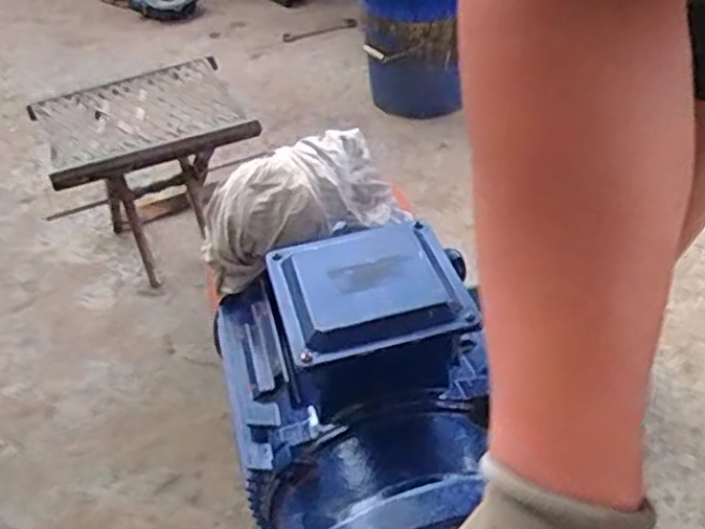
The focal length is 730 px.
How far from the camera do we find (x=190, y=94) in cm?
116.4

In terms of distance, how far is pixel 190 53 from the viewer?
1.78 metres

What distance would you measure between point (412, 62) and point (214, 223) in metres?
0.85

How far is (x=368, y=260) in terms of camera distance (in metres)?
0.68

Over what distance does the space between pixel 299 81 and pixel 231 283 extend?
0.94m

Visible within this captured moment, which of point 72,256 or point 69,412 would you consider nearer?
point 69,412

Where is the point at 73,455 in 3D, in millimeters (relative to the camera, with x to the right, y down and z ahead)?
(-377, 258, 989)

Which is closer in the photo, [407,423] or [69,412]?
[407,423]

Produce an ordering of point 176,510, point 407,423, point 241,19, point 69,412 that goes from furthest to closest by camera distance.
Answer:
point 241,19
point 69,412
point 176,510
point 407,423

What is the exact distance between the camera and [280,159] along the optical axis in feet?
2.63

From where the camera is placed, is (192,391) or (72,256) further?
(72,256)

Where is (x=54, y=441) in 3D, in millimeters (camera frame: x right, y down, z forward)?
(-412, 245, 1013)

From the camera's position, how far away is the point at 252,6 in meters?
1.89

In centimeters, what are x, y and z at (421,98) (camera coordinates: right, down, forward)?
(14.7, -35.7, 157.5)

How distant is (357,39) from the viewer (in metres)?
1.75

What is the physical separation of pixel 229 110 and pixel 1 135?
71.5 cm

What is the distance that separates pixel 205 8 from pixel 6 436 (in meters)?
1.25

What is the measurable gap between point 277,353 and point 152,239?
0.61 m

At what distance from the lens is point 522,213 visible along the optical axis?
300mm

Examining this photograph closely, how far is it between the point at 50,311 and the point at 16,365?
0.356ft

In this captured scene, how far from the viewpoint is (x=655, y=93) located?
0.30 m

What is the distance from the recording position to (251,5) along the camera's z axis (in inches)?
74.45

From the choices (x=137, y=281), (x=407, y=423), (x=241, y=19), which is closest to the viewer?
(x=407, y=423)
